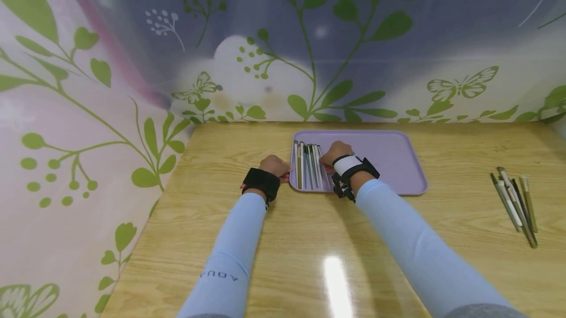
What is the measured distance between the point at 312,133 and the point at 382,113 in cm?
18.6

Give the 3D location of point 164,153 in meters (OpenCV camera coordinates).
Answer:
(-0.286, -0.014, 0.540)

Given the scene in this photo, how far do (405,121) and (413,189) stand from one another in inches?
9.05

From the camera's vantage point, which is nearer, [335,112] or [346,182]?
[346,182]

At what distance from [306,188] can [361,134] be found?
24.1 centimetres

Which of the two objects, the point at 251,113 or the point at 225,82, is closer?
the point at 225,82

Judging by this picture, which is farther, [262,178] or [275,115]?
[275,115]

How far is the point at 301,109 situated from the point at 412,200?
1.165 feet

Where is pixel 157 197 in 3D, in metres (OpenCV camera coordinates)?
(-0.295, 0.100, 0.524)

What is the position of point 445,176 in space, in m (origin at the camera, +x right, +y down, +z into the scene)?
(0.371, 0.043, 0.508)

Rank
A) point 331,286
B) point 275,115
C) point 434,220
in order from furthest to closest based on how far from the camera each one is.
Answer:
point 275,115, point 434,220, point 331,286

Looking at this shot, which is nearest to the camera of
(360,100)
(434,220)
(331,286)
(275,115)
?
(331,286)

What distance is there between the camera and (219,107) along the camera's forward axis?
0.645m

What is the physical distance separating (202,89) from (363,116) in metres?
0.432

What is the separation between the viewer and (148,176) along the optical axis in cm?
48.1

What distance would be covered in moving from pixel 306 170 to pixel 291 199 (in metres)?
0.093

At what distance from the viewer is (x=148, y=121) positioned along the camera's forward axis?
0.485 m

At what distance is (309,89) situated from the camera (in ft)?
1.749

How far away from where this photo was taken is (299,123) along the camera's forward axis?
2.186 feet

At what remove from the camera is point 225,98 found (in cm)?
61.1

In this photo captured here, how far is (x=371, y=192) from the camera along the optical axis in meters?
0.348

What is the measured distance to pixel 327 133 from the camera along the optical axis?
2.060 ft

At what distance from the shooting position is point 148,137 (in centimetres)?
49.0
